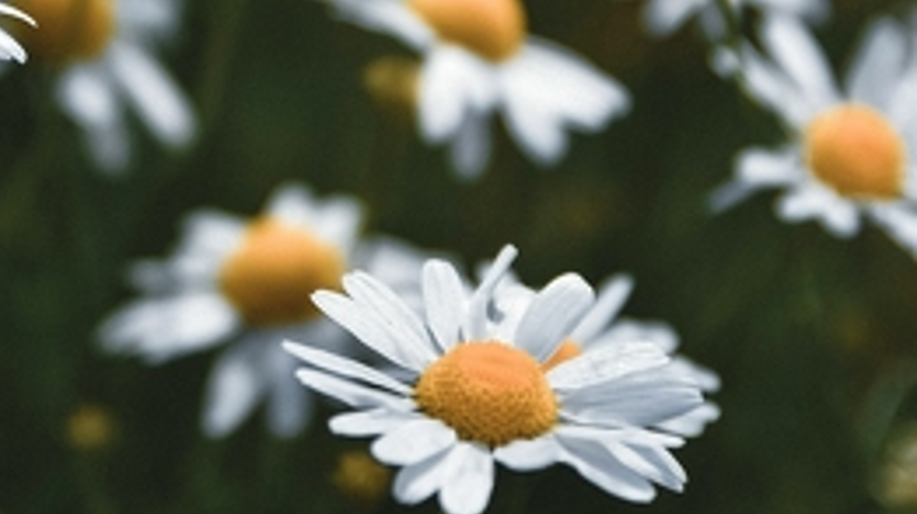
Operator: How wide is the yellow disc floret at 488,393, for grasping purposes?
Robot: About 0.5 in.
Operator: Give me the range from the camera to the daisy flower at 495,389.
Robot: Roughly 11.4 in.
